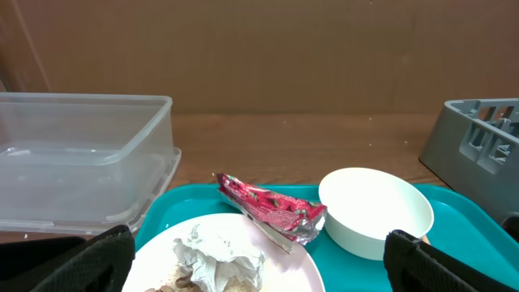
1. Of two statements, 'the teal tray at (465, 234) is left of the centre' and 'the teal tray at (465, 234) is right of the centre', which is false, the first or the second?
the first
2. A person stands in front of the camera, facing it. Which of their hands, right or left, is nearer to the teal tray at (465, 234)?
left
